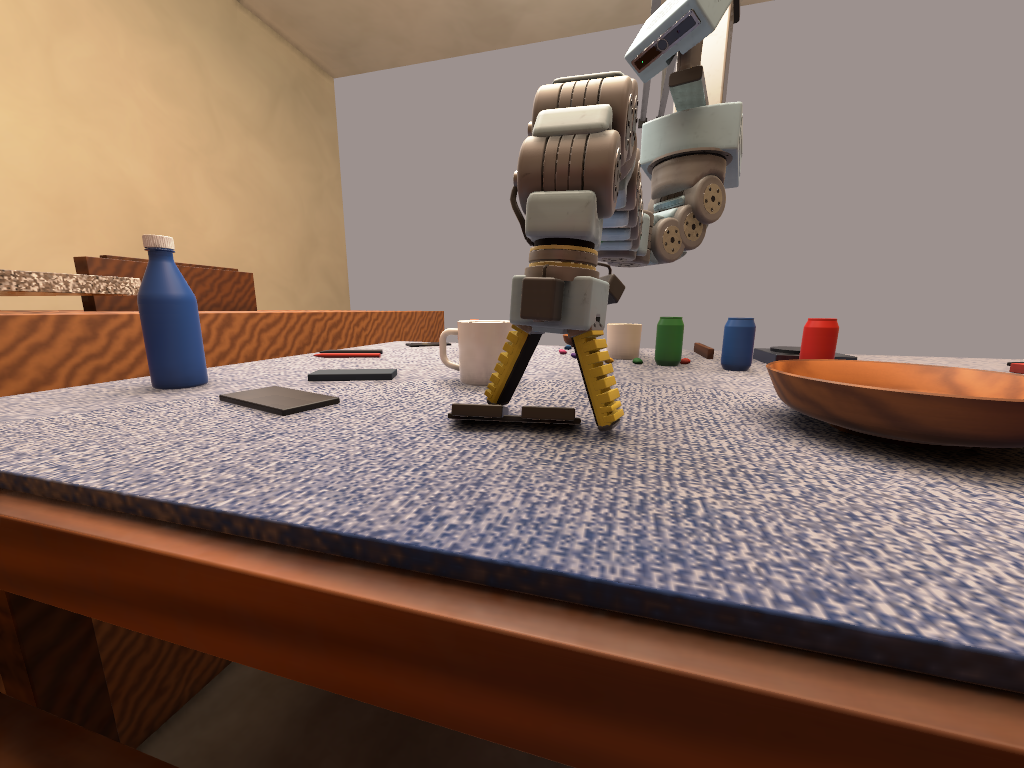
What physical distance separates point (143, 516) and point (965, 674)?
1.322 feet

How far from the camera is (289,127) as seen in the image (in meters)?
2.989

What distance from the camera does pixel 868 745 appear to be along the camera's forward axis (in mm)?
130

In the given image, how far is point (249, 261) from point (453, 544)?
326.3 cm

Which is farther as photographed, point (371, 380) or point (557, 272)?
point (371, 380)

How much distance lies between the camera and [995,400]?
262 millimetres

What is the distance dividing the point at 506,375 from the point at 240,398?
32.7 cm

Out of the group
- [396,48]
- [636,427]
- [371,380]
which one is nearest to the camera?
[636,427]

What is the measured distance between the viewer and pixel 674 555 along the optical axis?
183 millimetres

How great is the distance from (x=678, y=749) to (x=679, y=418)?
1.011ft

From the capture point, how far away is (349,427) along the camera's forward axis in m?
0.378

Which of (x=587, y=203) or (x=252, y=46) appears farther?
(x=252, y=46)

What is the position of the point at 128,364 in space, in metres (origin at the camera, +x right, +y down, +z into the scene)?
(-0.724, -0.037, 0.731)

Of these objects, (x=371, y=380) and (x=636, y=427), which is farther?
(x=371, y=380)

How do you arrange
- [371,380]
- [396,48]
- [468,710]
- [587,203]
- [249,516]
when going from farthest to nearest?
[396,48]
[371,380]
[587,203]
[249,516]
[468,710]

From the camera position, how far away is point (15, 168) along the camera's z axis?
65.56 inches

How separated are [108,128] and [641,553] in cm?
306.6

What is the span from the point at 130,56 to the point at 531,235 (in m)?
3.063

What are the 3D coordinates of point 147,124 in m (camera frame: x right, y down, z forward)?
(-1.985, -1.413, 2.111)

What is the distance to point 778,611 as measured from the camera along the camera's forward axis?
0.150 metres

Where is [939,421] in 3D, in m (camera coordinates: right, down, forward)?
(0.312, 0.027, 0.283)

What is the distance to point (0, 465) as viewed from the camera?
0.284 metres

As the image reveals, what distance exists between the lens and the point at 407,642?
17.6 centimetres
